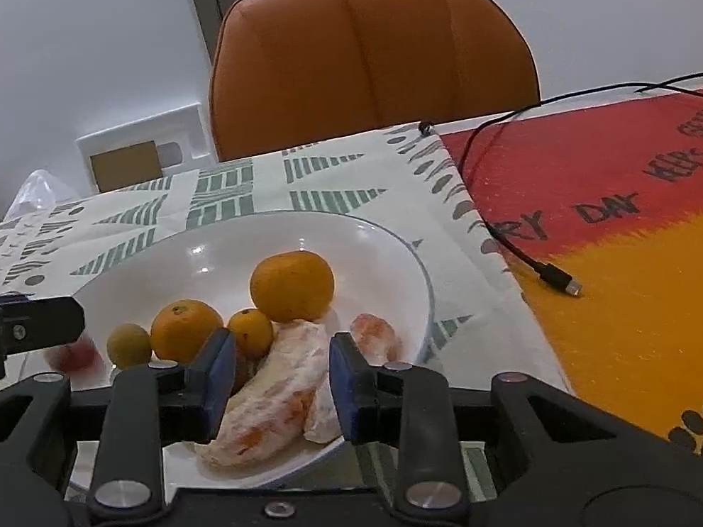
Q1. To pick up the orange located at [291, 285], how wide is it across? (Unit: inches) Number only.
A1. 1.7

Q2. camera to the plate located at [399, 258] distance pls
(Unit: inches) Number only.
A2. 10.1

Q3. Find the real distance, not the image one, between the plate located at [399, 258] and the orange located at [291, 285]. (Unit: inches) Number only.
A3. 2.2

